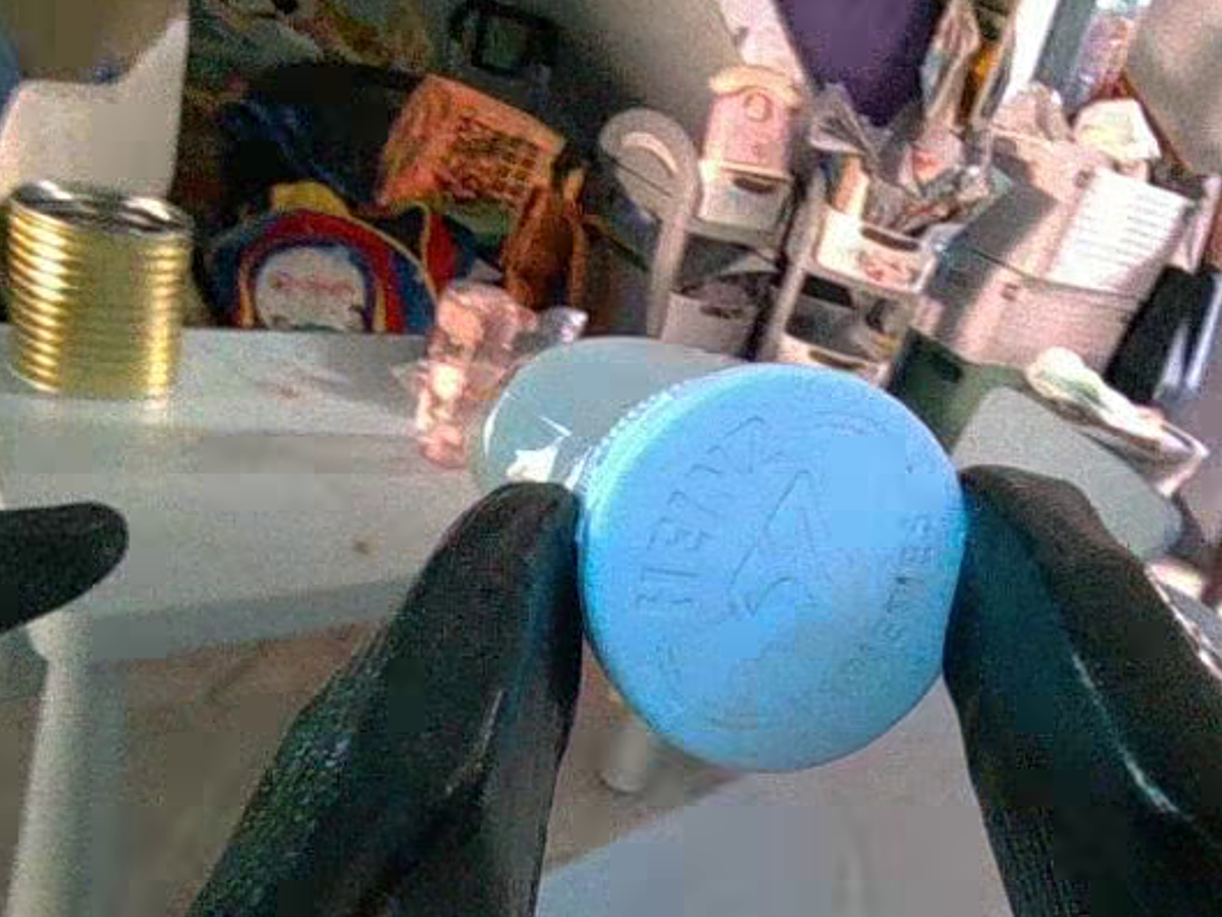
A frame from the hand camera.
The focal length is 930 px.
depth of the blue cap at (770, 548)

Measured from the camera, the blue cap at (770, 548) is 88 mm away.

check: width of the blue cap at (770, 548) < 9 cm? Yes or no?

Yes

